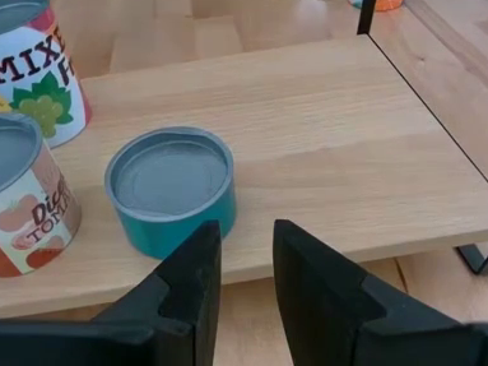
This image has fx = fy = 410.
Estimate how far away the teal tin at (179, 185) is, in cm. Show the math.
Real size ≈ 5.9 cm
Opposite edges: (116, 209), (232, 167)
Apparent size = √((232 − 116)² + (209 − 167)²) = 123 px
Distance = focal length × real size ÷ apparent size = 410 × 5.9 ÷ 123 = 19.7 cm
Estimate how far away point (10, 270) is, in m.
0.20
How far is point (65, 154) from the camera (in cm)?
27.3
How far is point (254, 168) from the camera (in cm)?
24.4
